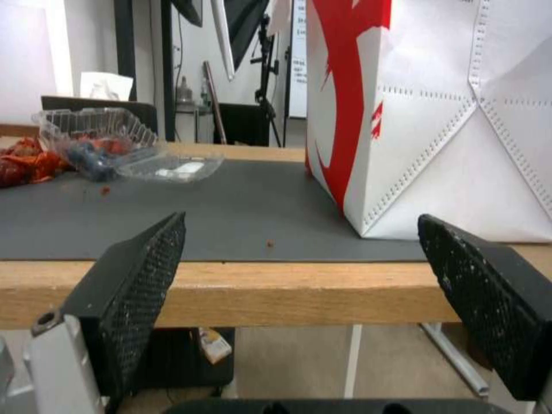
Where along the depth axis is pixel (375, 29), counting from the camera, in centimetres? No need to be exact. Leave out the unit.
Answer: 22
How far off is pixel (289, 288) from whoever took this picture, in centimetres? No need to be exact. Leave out the unit.
Answer: 18
Figure out the depth difference between pixel (12, 179) and the closer pixel (53, 236)
Give it in centimetres. No need to be exact. Leave out the unit.
Answer: 10
I need to know which of pixel (104, 235) and pixel (230, 211) is farther from the camera.
Answer: pixel (230, 211)
Range to pixel (75, 336), in centimetres? No need to be exact. Leave out the unit.
Answer: 6
Length of the straight line joining pixel (104, 235) and pixel (53, 236), in centimetres? No need to be exact. Leave out the unit.
Answer: 4
